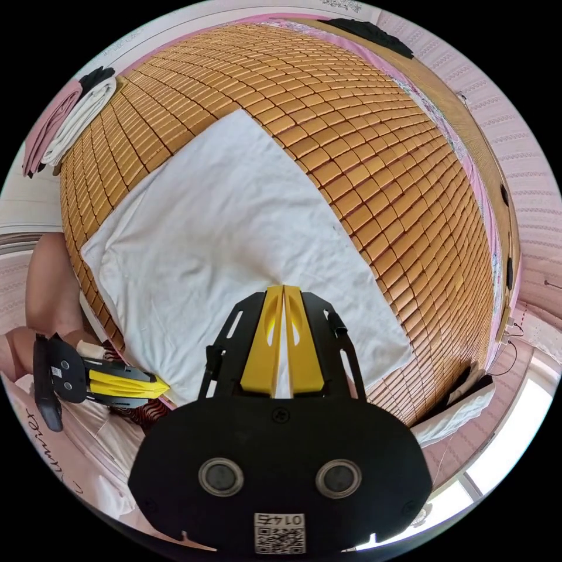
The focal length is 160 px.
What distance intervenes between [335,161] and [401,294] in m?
0.21

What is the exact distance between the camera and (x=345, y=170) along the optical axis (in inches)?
7.00

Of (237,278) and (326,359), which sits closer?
(326,359)

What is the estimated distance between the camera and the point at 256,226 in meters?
0.18

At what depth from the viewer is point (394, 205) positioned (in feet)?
0.63

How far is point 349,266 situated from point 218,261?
16.1cm

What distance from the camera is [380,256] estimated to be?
20.0cm

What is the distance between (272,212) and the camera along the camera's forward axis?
17.8cm

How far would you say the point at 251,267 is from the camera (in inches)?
7.28

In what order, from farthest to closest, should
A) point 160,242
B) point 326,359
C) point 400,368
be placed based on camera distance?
point 400,368 > point 160,242 > point 326,359

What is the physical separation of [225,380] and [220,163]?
0.728 feet

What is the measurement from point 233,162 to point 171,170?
0.09 m

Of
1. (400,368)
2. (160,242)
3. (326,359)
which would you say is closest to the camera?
(326,359)

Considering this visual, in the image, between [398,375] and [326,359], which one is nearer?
[326,359]

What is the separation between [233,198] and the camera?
0.17 m

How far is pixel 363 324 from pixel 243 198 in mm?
227

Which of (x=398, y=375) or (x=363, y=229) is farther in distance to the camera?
(x=398, y=375)

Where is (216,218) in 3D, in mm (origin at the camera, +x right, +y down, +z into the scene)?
(-76, -78, 172)

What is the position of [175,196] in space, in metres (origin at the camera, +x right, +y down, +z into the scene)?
(-0.132, -0.111, 0.161)

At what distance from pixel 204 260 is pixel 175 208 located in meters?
0.08

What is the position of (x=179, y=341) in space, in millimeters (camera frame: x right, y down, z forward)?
(-138, 75, 189)

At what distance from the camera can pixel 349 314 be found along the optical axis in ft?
0.68

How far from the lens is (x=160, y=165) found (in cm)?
14.9
